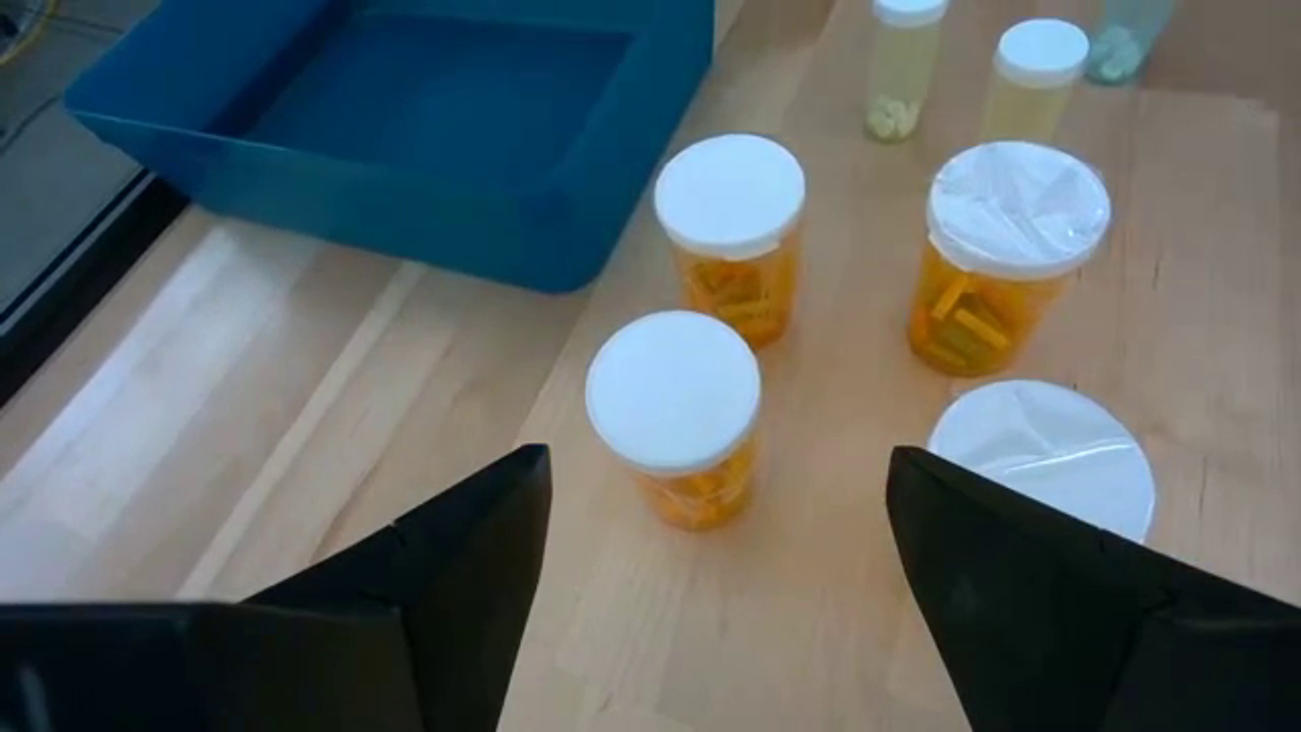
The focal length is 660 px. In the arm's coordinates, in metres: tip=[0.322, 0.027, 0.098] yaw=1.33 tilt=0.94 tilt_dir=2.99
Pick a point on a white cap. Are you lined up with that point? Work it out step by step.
White cap: at (1027, 434)
Going straight down, the gripper lands at: (736, 632)
Offset right in the picture ≈ 0.068 m
Offset up in the picture ≈ 0.024 m
Picture right, in the arm's axes = (cos(yaw), sin(yaw)) = (cos(1.33), sin(1.33)) = (0.238, 0.971)
Picture up, in the arm's axes = (-sin(yaw), cos(yaw)) = (-0.971, 0.238)
Move = offset right × picture right + offset up × picture up = 0.068 × (0.238, 0.971) + 0.024 × (-0.971, 0.238) = (-0.007, 0.072) m
Target = tip + move = (0.322, 0.027) + (-0.007, 0.072) = (0.315, 0.099) m
Length of the move = √((-0.007)² + 0.072²) = 0.072 m
Lined up (within 0.02 m)? 0.072 ≥ 0.02, so no
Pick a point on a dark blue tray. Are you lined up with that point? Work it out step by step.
Dark blue tray: at (431, 131)
Going straight down, the gripper lands at: (736, 632)
Offset right in the picture ≈ -0.140 m
Offset up in the picture ≈ 0.251 m
Picture right, in the arm's axes = (cos(yaw), sin(yaw)) = (cos(1.33), sin(1.33)) = (0.238, 0.971)
Picture up, in the arm's axes = (-sin(yaw), cos(yaw)) = (-0.971, 0.238)
Move = offset right × picture right + offset up × picture up = -0.140 × (0.238, 0.971) + 0.251 × (-0.971, 0.238) = (-0.277, -0.076) m
Target = tip + move = (0.322, 0.027) + (-0.277, -0.076) = (0.045, -0.049) m
Length of the move = √((-0.277)² + (-0.076)²) = 0.287 m
Lined up (within 0.02 m)? 0.287 ≥ 0.02, so no
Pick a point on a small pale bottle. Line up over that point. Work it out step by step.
Small pale bottle: at (905, 47)
Going straight down, the gripper lands at: (736, 632)
Offset right in the picture ≈ 0.080 m
Offset up in the picture ≈ 0.196 m
Picture right, in the arm's axes = (cos(yaw), sin(yaw)) = (cos(1.33), sin(1.33)) = (0.238, 0.971)
Picture up, in the arm's axes = (-sin(yaw), cos(yaw)) = (-0.971, 0.238)
Move = offset right × picture right + offset up × picture up = 0.080 × (0.238, 0.971) + 0.196 × (-0.971, 0.238) = (-0.171, 0.124) m
Target = tip + move = (0.322, 0.027) + (-0.171, 0.124) = (0.151, 0.151) m
Length of the move = √((-0.171)² + 0.124²) = 0.211 m
Lined up before moving (within 0.02 m)? 0.211 ≥ 0.02, so no
